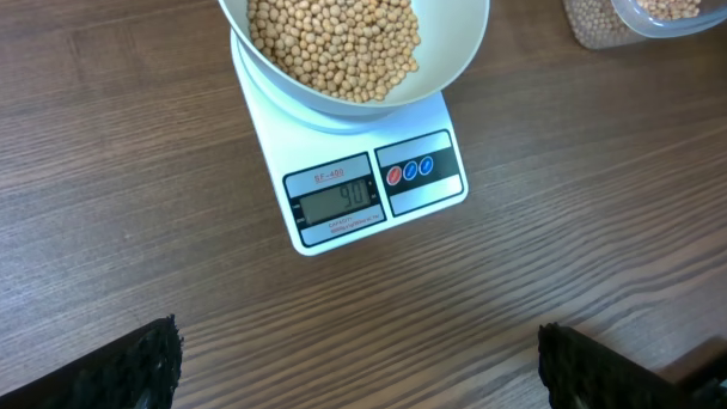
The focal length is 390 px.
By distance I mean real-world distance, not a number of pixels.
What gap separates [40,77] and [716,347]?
0.652 m

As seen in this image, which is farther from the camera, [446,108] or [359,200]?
[446,108]

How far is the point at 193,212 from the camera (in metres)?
0.279

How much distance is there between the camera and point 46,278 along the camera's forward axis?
25.1 cm

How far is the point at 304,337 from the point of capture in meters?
0.290

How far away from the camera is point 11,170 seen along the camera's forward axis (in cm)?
25.3

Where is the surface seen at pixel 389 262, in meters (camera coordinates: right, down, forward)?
(0.021, 0.047, 0.314)

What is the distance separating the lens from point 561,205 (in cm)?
36.5

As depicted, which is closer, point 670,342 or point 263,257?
point 263,257

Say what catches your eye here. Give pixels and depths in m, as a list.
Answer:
- scale (374, 193): 0.298 m
- bowl (464, 38): 0.249 m

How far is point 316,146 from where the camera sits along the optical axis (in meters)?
0.284

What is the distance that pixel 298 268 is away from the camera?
0.294 metres

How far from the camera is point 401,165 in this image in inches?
11.99

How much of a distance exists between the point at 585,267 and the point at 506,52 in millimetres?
219

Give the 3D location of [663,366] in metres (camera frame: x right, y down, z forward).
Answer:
(0.299, 0.162, 0.378)

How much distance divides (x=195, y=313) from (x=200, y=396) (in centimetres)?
5.7

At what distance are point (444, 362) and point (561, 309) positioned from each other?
12.6cm

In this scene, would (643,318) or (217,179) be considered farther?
(643,318)
